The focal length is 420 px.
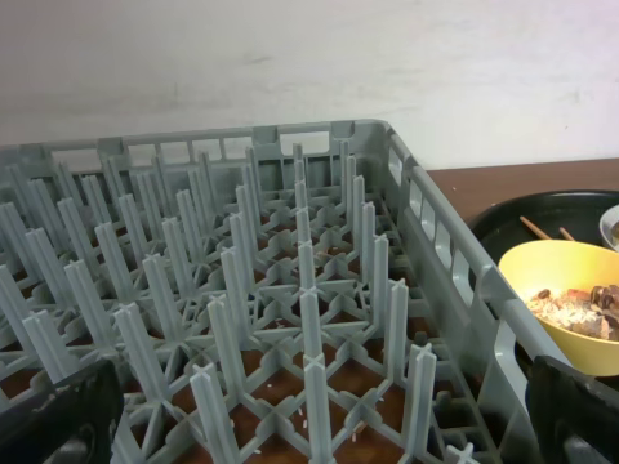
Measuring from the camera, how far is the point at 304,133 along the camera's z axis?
0.540 meters

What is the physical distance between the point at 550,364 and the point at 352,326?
0.795 feet

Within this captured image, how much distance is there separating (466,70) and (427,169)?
14.7 centimetres

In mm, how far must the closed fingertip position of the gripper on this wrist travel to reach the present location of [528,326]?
144

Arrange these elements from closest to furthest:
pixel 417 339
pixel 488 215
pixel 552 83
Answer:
pixel 417 339, pixel 488 215, pixel 552 83

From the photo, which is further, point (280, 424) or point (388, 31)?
point (388, 31)

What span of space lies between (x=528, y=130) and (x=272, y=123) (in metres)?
0.372

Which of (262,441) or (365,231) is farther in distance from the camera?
(365,231)

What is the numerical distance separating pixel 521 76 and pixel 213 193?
1.454ft

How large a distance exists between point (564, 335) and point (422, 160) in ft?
1.313

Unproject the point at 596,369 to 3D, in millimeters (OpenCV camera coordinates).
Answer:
(187, 89, 262)

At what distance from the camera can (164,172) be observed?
52.1 cm

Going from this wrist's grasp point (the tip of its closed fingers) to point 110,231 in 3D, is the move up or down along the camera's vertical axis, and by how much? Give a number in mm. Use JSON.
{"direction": "up", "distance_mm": 34}

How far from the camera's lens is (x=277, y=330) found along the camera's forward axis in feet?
1.068

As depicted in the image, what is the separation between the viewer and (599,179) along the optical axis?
0.558 m

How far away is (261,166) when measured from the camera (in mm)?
525

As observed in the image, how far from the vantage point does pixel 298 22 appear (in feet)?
1.727

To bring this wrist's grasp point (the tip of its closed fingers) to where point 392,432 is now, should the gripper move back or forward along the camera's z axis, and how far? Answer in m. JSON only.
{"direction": "forward", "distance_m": 0.148}

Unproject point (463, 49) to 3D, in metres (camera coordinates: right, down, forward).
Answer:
(0.204, -0.241, 0.543)

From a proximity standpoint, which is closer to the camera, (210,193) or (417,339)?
(417,339)

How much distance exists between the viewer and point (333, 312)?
34.1 centimetres

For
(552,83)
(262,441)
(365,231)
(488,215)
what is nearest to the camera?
(262,441)

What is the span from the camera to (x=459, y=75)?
0.560m

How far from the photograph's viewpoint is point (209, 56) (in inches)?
21.49

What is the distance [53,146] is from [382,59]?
0.427m

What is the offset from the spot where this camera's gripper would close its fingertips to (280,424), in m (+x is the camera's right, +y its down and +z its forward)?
(-0.021, 0.084, 0.160)

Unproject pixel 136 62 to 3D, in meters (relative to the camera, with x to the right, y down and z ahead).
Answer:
(-0.224, -0.219, 0.549)
